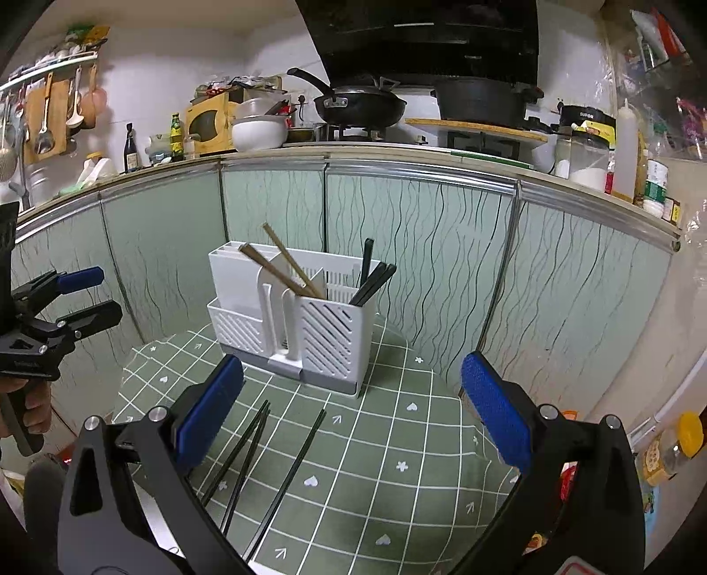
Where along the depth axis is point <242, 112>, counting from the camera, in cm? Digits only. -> 70.5
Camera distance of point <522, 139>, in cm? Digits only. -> 56.4
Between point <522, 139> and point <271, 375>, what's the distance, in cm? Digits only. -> 82.4
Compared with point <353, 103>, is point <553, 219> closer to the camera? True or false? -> True.
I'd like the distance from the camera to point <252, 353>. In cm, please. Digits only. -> 38.8
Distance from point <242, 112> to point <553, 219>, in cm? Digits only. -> 90.8
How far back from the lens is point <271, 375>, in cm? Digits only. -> 39.8
